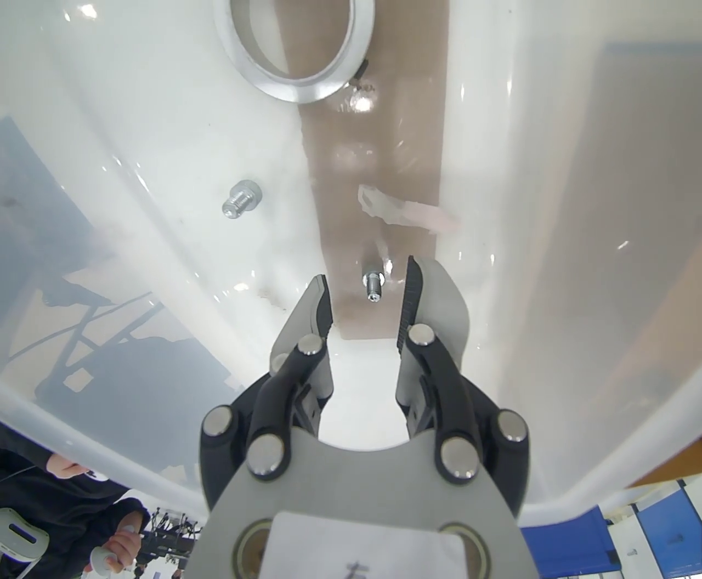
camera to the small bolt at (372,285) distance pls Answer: Roughly 5.6 inches from the viewpoint.
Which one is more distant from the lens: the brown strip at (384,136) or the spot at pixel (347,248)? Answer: My answer is the spot at pixel (347,248).
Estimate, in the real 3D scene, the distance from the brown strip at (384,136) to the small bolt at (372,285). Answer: Just about 2.8 inches.
